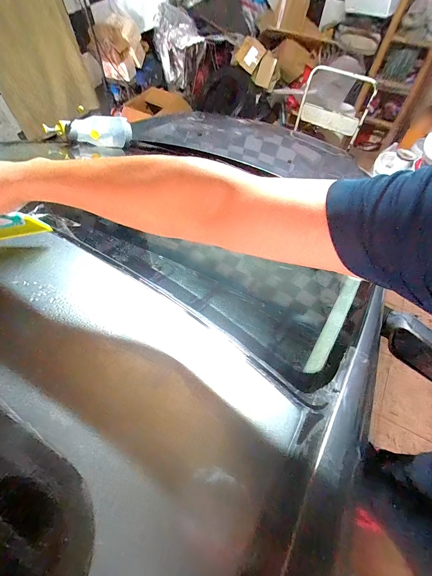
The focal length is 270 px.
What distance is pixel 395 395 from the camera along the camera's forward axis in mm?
1670

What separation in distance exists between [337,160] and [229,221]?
203.6cm

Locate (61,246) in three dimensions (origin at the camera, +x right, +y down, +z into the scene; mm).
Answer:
(-269, -73, 463)

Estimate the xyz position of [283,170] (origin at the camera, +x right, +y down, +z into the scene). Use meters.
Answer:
(0.455, -0.798, 1.802)

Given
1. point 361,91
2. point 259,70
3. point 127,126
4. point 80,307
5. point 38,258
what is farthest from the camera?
point 259,70

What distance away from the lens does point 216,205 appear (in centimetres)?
25.4

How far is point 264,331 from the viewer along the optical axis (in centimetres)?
43.1

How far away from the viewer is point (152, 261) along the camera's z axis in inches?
19.23

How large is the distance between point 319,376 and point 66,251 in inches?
18.07

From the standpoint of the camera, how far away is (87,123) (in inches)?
45.64

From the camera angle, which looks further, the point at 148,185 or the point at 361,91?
the point at 361,91

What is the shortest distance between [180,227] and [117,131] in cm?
122.3

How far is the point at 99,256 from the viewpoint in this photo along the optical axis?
46.3 cm

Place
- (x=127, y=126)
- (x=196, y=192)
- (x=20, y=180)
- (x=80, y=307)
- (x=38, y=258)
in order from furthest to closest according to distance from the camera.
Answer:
(x=127, y=126)
(x=38, y=258)
(x=80, y=307)
(x=20, y=180)
(x=196, y=192)

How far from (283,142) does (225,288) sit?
1666 mm

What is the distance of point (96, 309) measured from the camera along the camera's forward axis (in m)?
0.38

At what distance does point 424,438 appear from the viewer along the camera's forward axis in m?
1.50

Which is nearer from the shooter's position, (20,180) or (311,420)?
(20,180)

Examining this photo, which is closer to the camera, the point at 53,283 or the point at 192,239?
the point at 192,239

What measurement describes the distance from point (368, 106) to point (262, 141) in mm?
799

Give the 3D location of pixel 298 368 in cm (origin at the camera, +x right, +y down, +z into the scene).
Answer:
(12.4, 12.1, 39.8)

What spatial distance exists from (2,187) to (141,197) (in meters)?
0.17

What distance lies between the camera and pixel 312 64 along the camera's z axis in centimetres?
218.7
